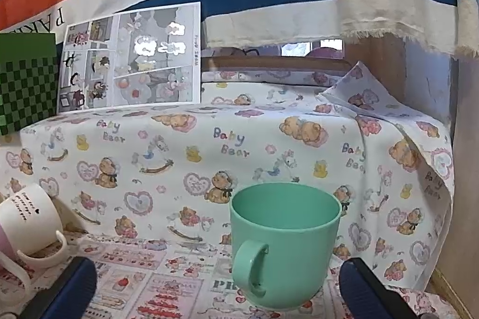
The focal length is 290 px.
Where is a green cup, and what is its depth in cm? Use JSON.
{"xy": [271, 211], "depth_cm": 27.2}
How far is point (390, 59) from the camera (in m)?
0.33
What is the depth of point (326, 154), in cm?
27.6
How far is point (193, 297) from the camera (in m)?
0.24
